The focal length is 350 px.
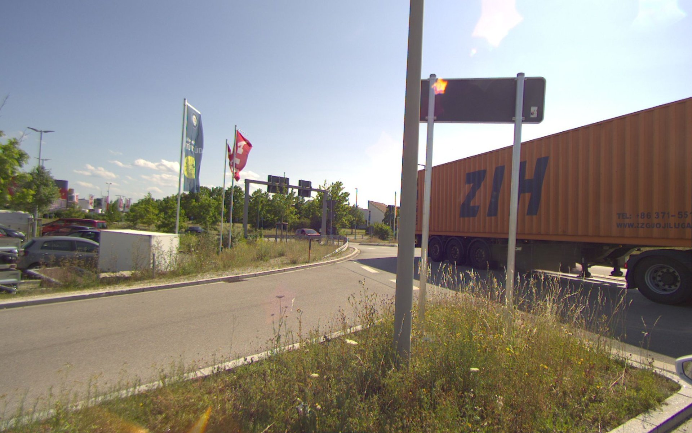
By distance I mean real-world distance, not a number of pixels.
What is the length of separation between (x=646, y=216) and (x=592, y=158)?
5.92 feet

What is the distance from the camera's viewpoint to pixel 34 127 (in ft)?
83.3

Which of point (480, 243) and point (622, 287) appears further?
point (480, 243)

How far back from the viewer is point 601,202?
28.1 ft

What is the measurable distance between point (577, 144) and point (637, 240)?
2701 mm

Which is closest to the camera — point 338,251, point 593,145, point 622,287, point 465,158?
point 622,287

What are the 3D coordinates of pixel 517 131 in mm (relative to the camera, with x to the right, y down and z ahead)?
(1878, -942, 3962)

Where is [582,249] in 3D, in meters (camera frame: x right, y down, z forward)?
(6.36, 0.80, 9.65)

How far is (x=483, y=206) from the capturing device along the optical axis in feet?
40.4

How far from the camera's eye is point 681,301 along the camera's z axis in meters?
7.21

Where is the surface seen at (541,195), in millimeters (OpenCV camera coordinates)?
(5499, -645, 10140)

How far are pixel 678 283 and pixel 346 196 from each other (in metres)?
60.2

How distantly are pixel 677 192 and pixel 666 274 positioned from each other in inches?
62.3

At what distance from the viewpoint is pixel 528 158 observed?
1056 cm

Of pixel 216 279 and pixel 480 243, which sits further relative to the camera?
pixel 480 243

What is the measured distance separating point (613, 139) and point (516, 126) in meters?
6.10

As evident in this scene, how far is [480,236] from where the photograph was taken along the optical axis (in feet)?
40.8

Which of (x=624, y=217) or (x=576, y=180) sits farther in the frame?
(x=576, y=180)

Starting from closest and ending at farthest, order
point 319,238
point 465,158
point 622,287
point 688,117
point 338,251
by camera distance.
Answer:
point 688,117, point 622,287, point 465,158, point 338,251, point 319,238

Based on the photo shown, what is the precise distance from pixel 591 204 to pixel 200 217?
27.3 m

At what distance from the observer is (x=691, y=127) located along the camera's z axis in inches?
273

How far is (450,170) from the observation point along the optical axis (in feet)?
46.5

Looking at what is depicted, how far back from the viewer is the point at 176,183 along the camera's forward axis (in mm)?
16455
